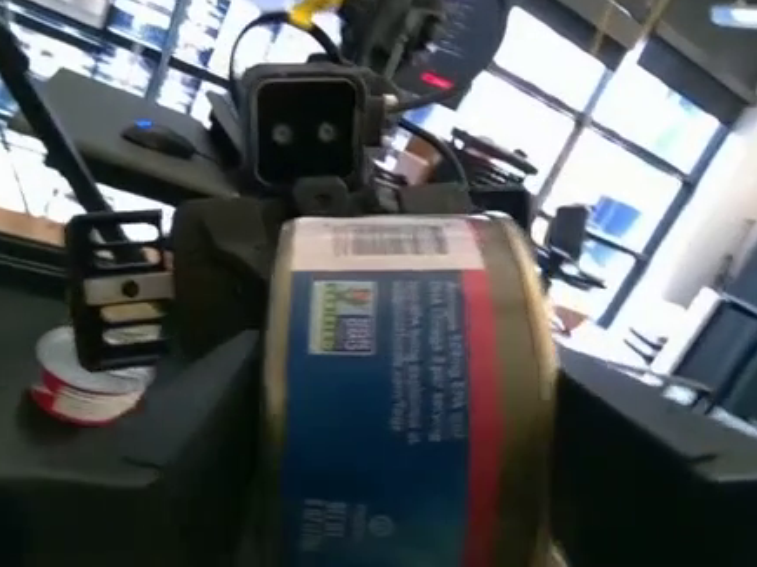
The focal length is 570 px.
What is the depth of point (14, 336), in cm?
47.0
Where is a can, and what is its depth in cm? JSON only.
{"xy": [288, 411], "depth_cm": 8.2}
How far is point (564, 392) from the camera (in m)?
0.08
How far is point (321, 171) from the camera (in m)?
0.23
